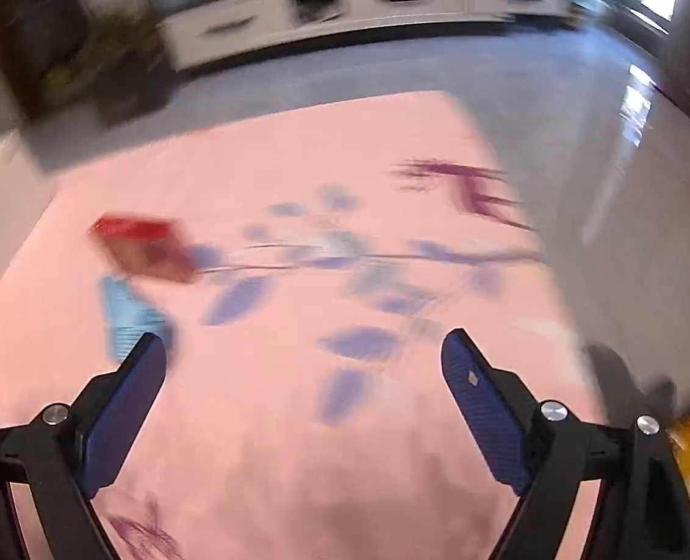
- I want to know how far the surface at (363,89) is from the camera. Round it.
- The camera is 1.28 m from the surface at (363,89).
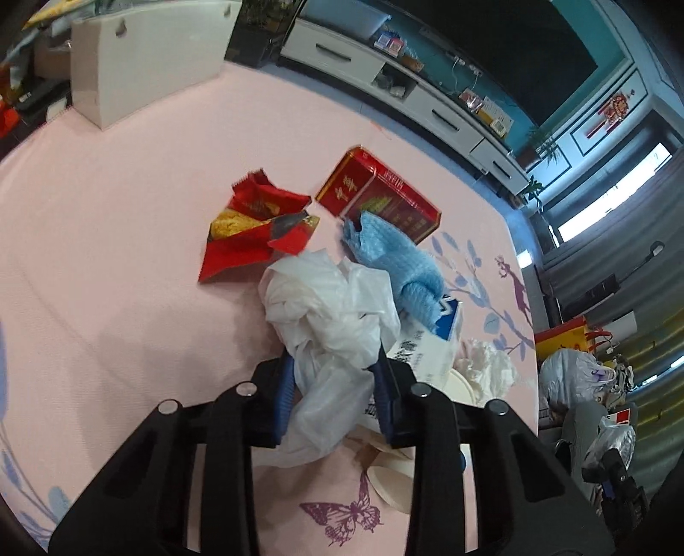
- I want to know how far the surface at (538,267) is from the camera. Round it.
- The camera is 1.70 m from the surface at (538,267).
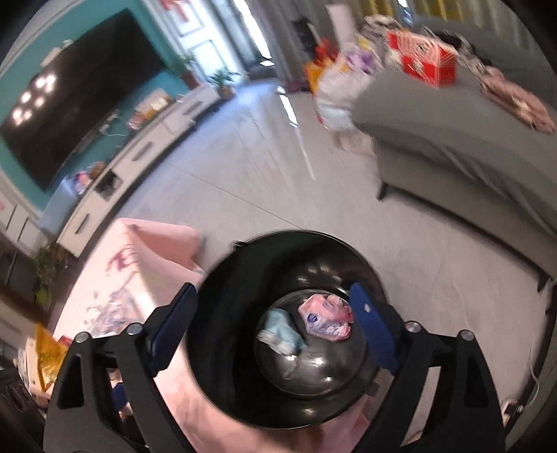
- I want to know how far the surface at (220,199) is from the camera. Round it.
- The camera is 1.06 m from the surface at (220,199).
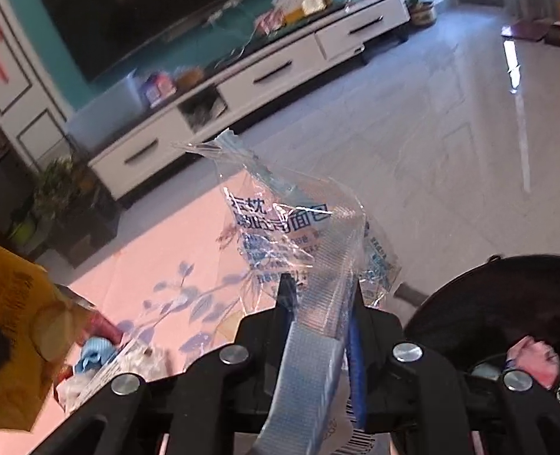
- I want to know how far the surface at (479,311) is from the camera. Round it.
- The camera is 0.31 m from the surface at (479,311).
